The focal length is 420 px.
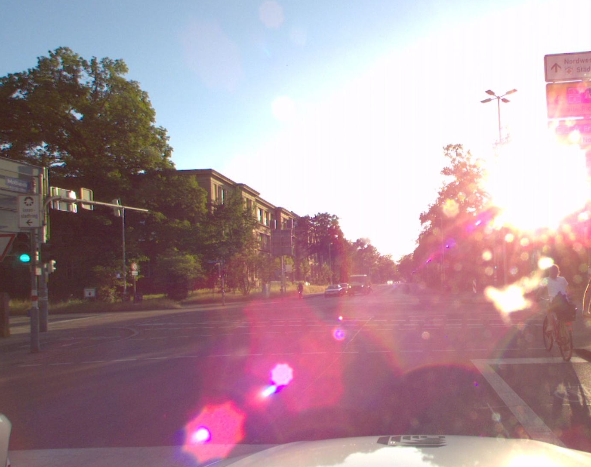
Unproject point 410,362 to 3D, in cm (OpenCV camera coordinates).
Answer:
(212, 234, 729)

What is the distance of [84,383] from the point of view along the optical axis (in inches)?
307

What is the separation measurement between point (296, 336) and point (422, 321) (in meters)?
4.87

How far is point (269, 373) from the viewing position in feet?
23.5

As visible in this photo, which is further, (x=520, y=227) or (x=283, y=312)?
(x=520, y=227)

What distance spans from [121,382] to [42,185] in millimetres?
15053

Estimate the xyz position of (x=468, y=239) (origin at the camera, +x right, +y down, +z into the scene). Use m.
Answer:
(18.08, 0.39, 41.10)

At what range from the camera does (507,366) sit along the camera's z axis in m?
6.12

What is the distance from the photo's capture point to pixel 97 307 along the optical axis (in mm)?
35680

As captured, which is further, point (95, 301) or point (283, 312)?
point (95, 301)

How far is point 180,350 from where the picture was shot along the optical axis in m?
11.0

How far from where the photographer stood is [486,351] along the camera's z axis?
7.66 meters

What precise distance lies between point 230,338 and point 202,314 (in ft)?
38.3

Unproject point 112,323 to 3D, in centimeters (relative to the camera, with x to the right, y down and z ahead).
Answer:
(-825, 432, 2235)

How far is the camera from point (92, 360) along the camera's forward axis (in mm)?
10699

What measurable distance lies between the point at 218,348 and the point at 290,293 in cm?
4301

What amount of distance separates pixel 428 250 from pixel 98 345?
42.9m

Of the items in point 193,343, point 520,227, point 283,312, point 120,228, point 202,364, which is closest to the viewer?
point 202,364

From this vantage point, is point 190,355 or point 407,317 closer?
point 190,355

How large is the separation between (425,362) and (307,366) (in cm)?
214

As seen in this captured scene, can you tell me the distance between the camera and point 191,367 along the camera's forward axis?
8.49m

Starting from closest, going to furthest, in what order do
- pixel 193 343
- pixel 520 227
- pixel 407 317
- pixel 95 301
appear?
pixel 193 343, pixel 407 317, pixel 520 227, pixel 95 301

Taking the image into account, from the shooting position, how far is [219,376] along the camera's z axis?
742cm
